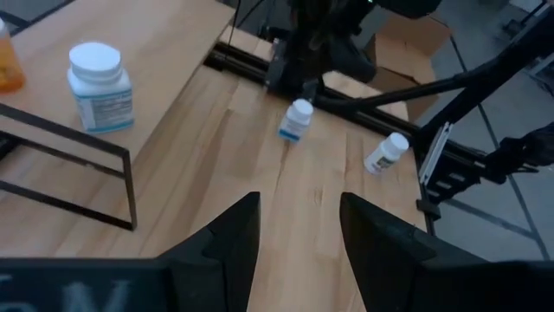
**Question:** If a tool must reach the white bottle located at (99,81) from the side not facing the orange medicine bottle located at (14,74), is that right or left, from the camera's view?
**Answer:** Right.

**Question:** Nudge the orange medicine bottle located at (14,74) a little leftward in the picture: are the white bottle located at (99,81) and the orange medicine bottle located at (14,74) then closer together or further apart?
**Answer:** Further apart.

